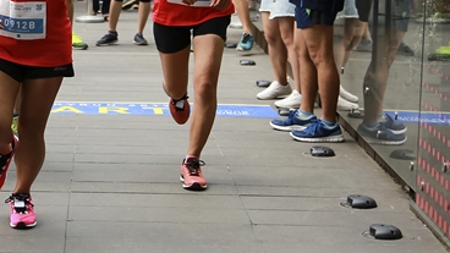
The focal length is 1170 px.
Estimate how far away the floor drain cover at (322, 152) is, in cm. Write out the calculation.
Edges: (309, 150), (334, 152)
Physical span across the line of sight ≈ 16.4 cm
Apparent span = √((334 − 309)² + (152 − 150)²) = 25 px
Depth = focal length × physical span / apparent span = 1170 × 16.4 / 25 = 767.5 cm
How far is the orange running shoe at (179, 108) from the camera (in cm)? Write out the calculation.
Edges: (183, 95), (183, 124)
Physical span across the line of sight ≈ 17.8 cm
Apparent span = 124 − 95 = 29 px
Depth = focal length × physical span / apparent span = 1170 × 17.8 / 29 = 718.1 cm
